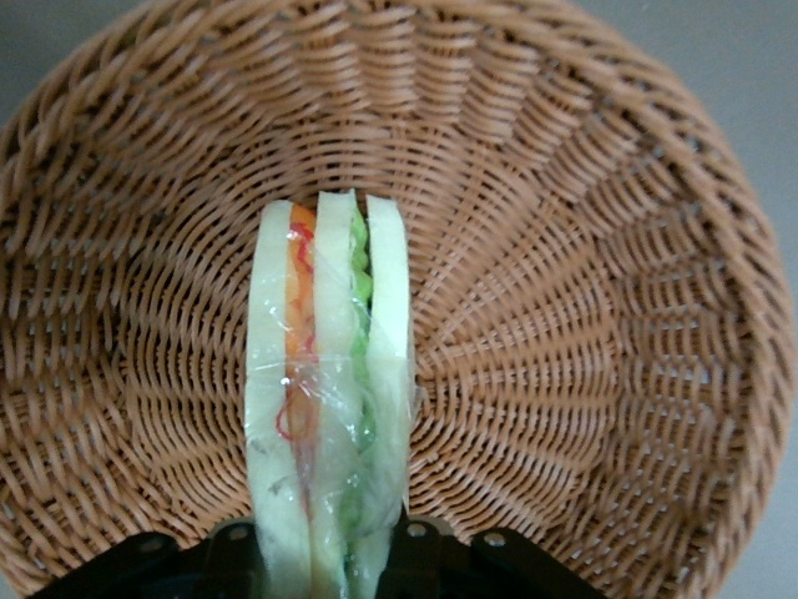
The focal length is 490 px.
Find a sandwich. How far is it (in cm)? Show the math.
Pixel: (329, 399)
Opposite edges: (245, 394), (413, 394)
Span in pixels = 413 − 245 = 168 px
Real span ≈ 4.5 cm
Depth = focal length × real span / span in pixels = 490 × 4.5 / 168 = 13.1 cm
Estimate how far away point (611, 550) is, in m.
0.20
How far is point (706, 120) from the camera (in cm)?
14.5
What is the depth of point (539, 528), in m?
0.22
